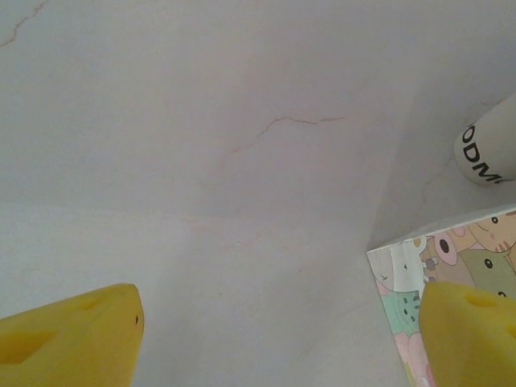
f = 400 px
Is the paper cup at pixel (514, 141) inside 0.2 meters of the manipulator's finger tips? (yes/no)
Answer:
no
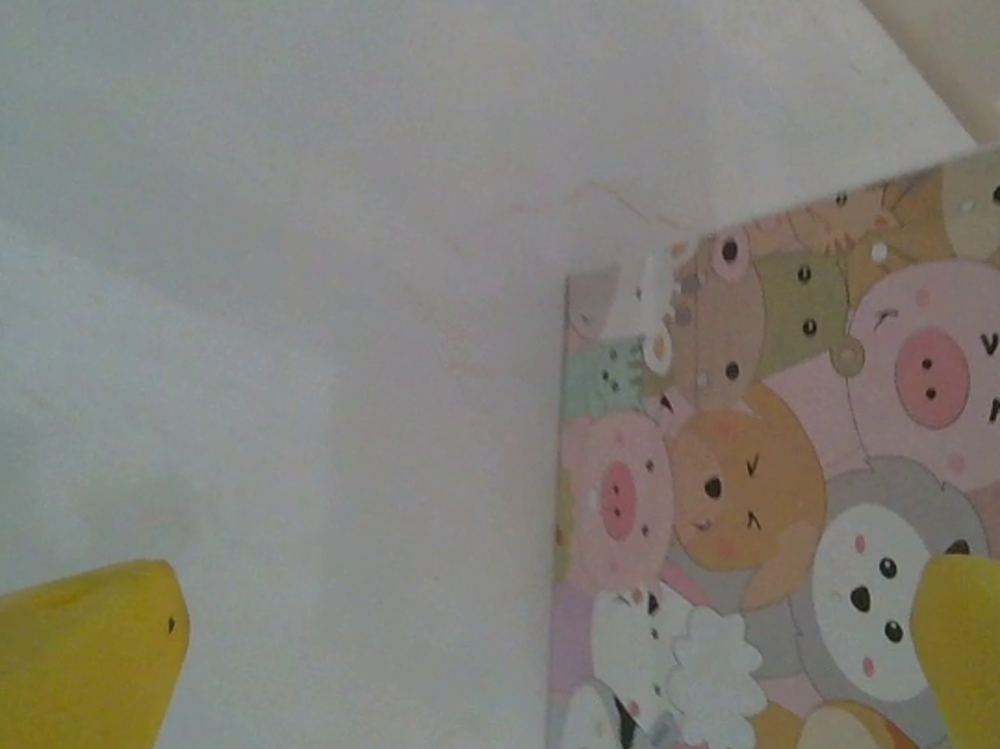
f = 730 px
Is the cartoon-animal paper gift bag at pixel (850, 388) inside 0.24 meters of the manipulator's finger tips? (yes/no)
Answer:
yes
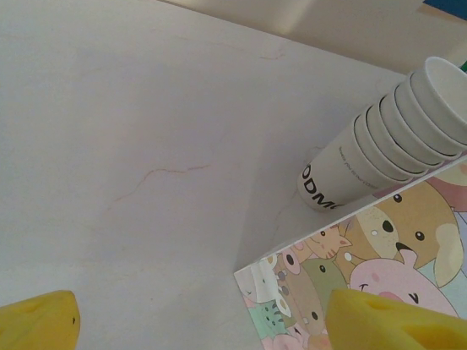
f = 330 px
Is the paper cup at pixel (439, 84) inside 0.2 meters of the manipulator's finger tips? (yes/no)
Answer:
no
